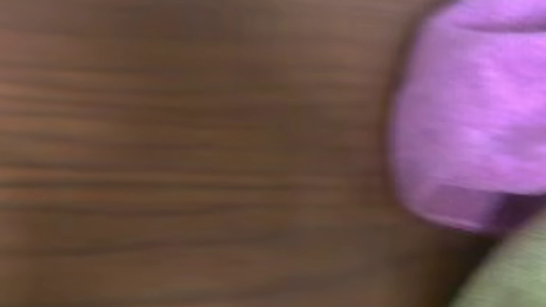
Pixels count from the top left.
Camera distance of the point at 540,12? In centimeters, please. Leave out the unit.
25.0

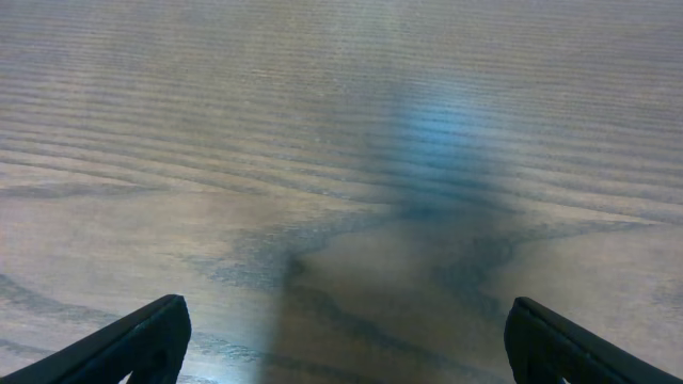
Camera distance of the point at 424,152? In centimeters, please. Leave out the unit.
18.9

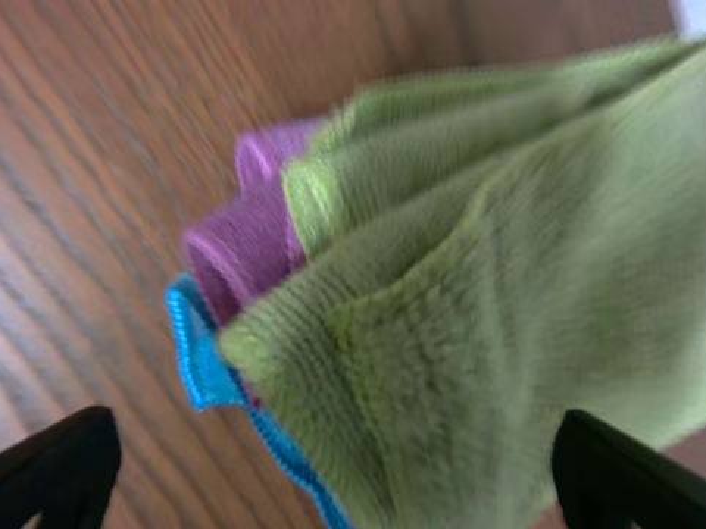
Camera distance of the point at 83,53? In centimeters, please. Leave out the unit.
15.0

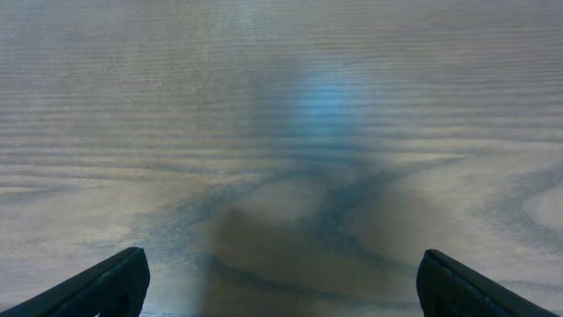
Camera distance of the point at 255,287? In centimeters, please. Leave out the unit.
16.0

